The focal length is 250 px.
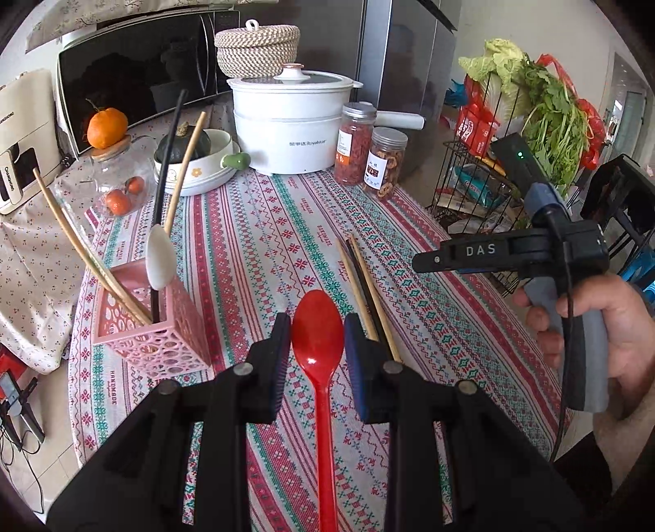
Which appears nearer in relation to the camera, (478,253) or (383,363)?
(383,363)

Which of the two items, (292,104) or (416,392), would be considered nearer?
(416,392)

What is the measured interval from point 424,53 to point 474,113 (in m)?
0.48

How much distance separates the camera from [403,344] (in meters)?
0.25

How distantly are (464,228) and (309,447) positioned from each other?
1.677 feet

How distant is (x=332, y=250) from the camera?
1.102 ft

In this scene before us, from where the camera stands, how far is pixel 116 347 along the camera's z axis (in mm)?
138

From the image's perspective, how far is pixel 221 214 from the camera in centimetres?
37.0

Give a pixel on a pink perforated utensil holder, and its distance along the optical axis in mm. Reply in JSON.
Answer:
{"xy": [152, 327], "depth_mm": 139}

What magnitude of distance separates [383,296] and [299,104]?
302 mm

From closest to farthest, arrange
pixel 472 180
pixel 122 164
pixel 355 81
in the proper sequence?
1. pixel 122 164
2. pixel 355 81
3. pixel 472 180

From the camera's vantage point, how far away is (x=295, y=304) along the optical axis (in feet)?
0.90

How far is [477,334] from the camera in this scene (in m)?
0.25

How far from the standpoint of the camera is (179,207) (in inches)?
14.77

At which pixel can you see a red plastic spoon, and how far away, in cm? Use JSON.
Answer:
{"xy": [318, 327], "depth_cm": 11.9}

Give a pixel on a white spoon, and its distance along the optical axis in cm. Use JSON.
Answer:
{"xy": [160, 262], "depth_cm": 13.6}

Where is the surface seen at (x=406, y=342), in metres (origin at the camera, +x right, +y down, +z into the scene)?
(0.096, 0.091, 0.247)

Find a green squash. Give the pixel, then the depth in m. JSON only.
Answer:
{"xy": [177, 148], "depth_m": 0.338}

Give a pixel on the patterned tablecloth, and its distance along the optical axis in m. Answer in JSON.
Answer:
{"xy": [409, 287], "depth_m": 0.299}

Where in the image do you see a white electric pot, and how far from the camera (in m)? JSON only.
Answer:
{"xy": [291, 127], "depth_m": 0.363}

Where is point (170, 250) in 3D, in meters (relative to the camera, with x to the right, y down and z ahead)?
(-0.096, -0.005, 0.146)

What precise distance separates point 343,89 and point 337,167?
0.14m

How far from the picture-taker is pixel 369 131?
1.202ft
